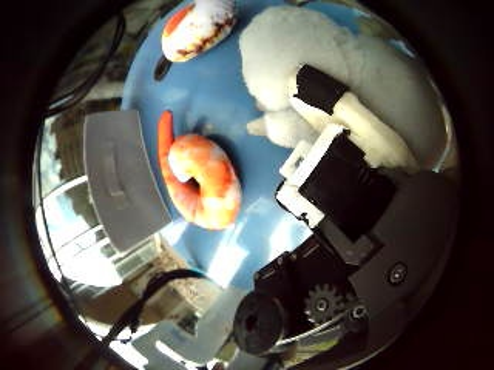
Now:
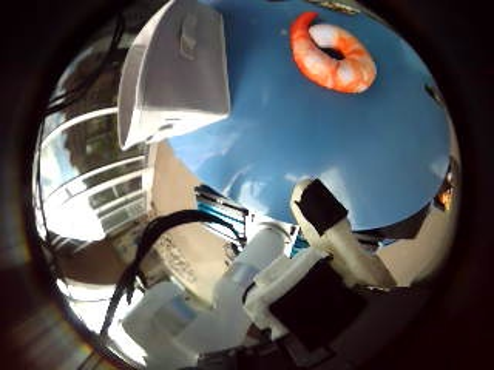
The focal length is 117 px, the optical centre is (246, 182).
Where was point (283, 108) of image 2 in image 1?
hidden
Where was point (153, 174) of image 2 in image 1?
hidden
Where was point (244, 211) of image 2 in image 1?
hidden
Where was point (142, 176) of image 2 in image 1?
hidden
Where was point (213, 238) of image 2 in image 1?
hidden
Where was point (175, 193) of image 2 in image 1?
hidden
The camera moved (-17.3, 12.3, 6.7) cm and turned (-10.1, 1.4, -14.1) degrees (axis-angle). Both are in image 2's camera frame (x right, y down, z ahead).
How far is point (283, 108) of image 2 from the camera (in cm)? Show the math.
In image 1: hidden, so can't triangulate
Estimated depth ~ 14.9 cm
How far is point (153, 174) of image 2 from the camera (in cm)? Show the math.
In image 1: hidden, so can't triangulate
Estimated depth ~ 242.4 cm
